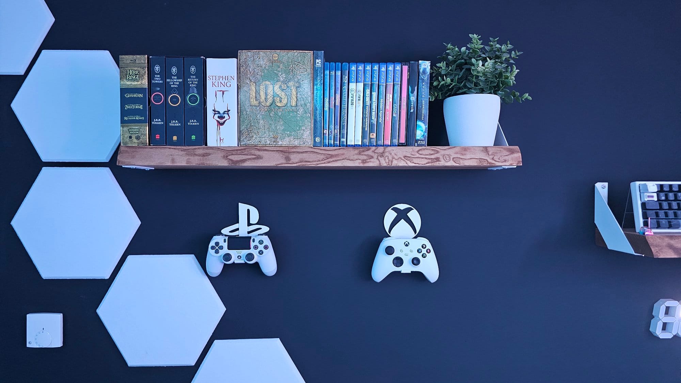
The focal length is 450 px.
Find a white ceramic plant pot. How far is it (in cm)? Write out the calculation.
Location: (472, 119)
Endpoints: (446, 132), (500, 104)
Size in pixels = √((500 - 446)² + (132 - 104)²) = 61 px
True size ≈ 12.6 cm
Distance from the camera = focal length · true size / size in pixels = 450 · 12.6 / 61 = 93.0 cm
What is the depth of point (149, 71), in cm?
91.0
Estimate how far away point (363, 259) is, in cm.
107.2
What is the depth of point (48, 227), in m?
1.049
